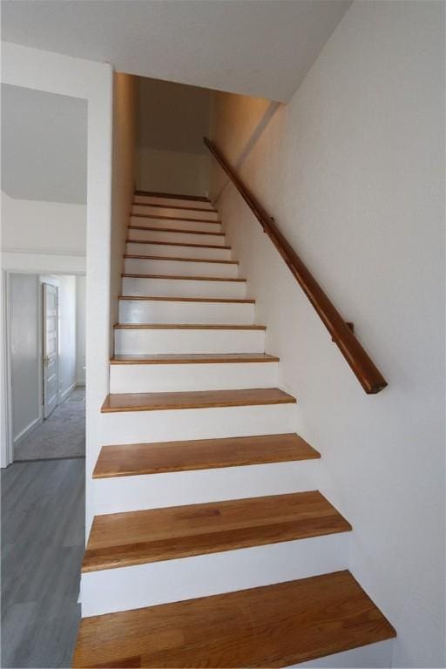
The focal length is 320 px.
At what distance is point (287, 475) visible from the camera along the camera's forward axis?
4.62 feet

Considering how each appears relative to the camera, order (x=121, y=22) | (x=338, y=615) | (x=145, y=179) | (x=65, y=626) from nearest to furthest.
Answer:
1. (x=338, y=615)
2. (x=121, y=22)
3. (x=65, y=626)
4. (x=145, y=179)

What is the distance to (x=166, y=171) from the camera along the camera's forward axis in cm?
499

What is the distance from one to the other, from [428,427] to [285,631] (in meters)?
0.78

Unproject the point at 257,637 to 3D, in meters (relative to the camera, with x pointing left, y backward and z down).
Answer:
(-0.11, -0.97, 0.93)

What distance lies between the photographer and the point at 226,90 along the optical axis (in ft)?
5.72

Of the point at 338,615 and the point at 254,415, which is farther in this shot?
the point at 254,415

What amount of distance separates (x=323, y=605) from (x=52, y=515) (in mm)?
2104

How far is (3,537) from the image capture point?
2090 millimetres

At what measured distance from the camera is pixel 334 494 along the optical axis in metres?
1.32

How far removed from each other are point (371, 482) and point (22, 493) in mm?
2815

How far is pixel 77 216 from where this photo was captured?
2949 millimetres

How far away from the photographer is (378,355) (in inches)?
41.9

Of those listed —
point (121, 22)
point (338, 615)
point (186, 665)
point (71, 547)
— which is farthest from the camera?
point (71, 547)

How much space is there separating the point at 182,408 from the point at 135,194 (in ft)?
10.1

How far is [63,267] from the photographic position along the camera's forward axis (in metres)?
2.89

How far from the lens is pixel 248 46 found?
143 cm

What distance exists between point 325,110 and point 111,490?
188cm

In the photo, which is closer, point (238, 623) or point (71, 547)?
point (238, 623)

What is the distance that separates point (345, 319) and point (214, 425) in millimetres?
793

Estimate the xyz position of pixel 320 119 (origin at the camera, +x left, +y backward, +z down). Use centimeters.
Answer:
(-46, -149, -101)

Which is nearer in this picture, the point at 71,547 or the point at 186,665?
the point at 186,665

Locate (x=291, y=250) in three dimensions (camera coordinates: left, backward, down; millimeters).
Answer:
(-356, -1646, -438)
